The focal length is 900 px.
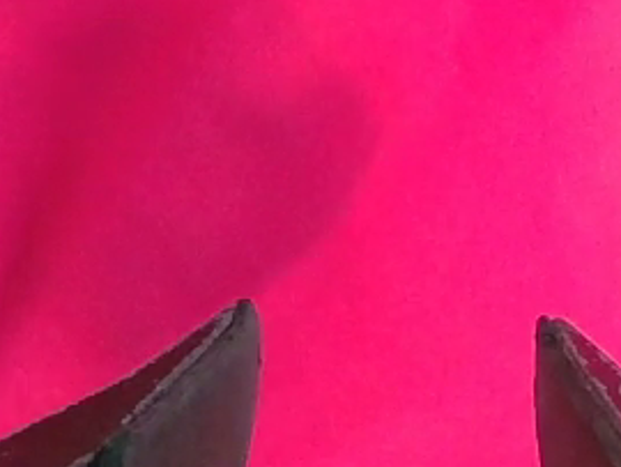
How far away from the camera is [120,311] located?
209mm

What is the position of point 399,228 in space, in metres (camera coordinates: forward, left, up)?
(0.231, -0.023, 0.001)

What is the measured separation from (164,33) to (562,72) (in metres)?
0.107

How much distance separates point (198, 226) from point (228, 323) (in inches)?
2.92

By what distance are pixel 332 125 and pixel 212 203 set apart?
0.034 meters

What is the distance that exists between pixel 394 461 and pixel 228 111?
0.361 ft

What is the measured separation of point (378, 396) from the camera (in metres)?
0.244

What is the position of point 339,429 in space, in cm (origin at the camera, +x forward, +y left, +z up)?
(24.2, -0.8, -5.2)

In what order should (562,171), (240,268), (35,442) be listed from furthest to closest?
(562,171), (240,268), (35,442)

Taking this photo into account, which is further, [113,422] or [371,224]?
[371,224]

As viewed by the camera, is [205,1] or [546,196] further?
[546,196]

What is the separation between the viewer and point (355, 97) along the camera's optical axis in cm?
21.6

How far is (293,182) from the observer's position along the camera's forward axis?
21.6 centimetres

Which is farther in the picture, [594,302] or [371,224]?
[594,302]

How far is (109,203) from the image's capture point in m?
0.202

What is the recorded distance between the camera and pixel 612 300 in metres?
0.267

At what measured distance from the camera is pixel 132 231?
205 millimetres

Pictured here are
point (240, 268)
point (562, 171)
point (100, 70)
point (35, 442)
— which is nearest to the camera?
point (35, 442)

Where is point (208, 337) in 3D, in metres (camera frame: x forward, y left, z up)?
(0.132, 0.014, -0.015)

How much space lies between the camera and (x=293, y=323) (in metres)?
0.228

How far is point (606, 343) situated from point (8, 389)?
170mm

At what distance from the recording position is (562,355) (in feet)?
0.399

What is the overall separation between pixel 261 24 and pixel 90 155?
0.153ft
